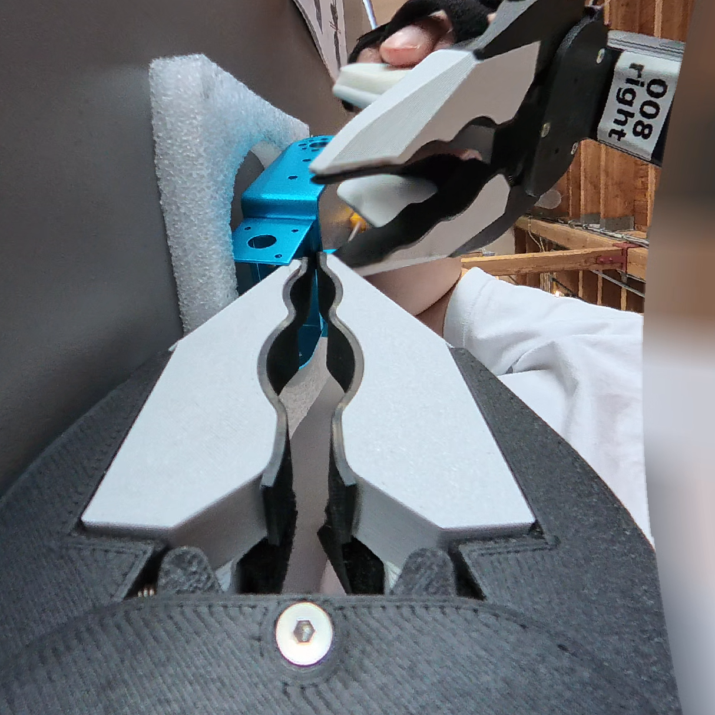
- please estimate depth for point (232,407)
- Roughly 8.3 centimetres.
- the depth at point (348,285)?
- Roughly 11.5 centimetres from the viewpoint.
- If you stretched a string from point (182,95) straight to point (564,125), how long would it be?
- Just about 17.0 centimetres.
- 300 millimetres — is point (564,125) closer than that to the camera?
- yes
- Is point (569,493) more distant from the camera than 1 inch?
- yes
